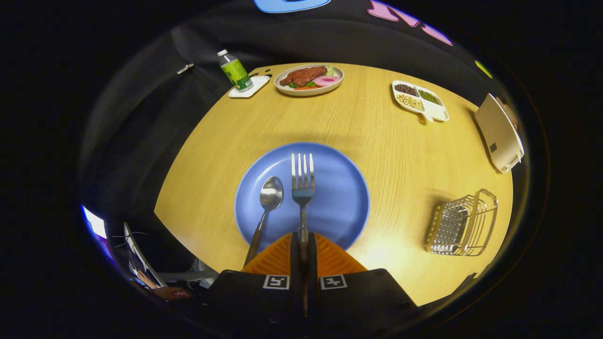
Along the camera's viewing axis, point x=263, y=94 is 41 cm out.
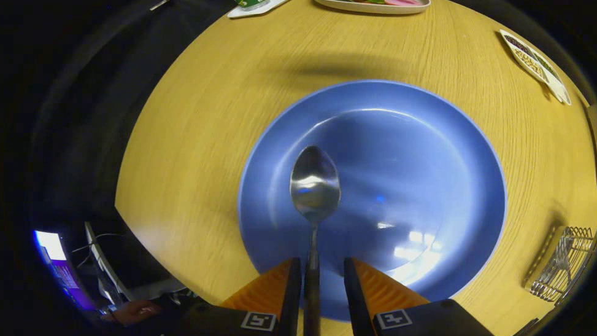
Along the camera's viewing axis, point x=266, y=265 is 14 cm out.
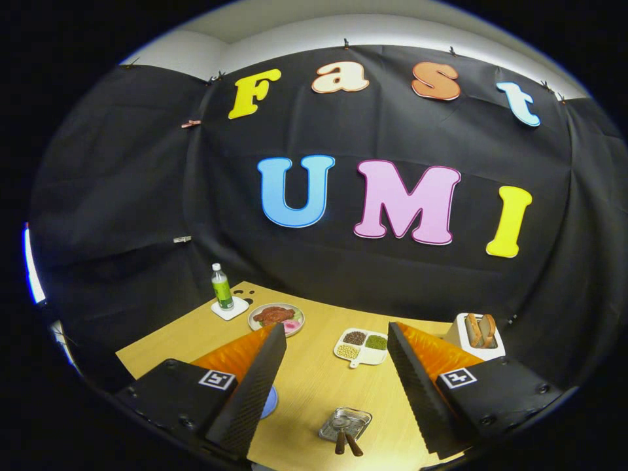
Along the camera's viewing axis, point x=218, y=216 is 107 cm out.
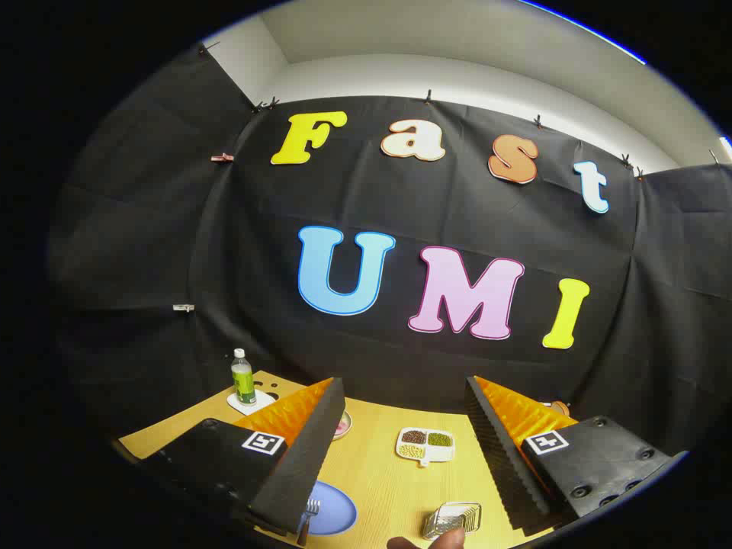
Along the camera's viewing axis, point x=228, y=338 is 98 cm out.
